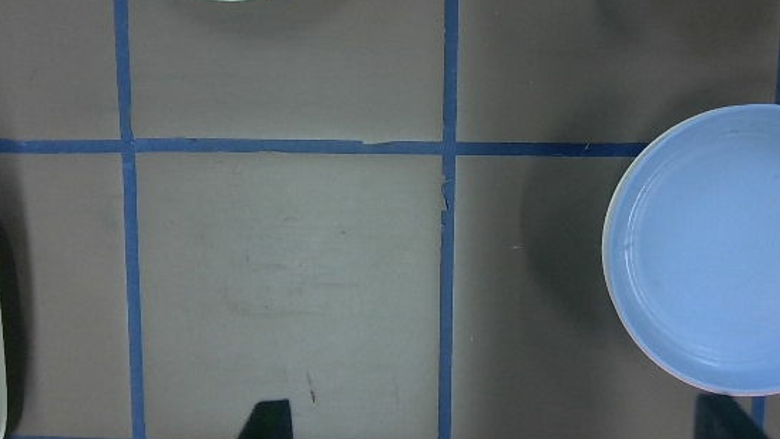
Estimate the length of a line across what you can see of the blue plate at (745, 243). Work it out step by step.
Actual size: about 20.4 cm
Edge pixels: (745, 106), (745, 394)
Size in the image = 394 - 106 = 288 px
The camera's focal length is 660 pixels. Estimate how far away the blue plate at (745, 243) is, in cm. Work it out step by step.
Depth = focal length * actual size / size in the image = 660 * 20.4 / 288 = 46.7 cm
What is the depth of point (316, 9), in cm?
48.5
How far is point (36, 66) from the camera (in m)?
0.496
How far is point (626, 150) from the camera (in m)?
0.491
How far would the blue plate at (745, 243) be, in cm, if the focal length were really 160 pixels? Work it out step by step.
Depth = focal length * actual size / size in the image = 160 * 20.4 / 288 = 11.3 cm
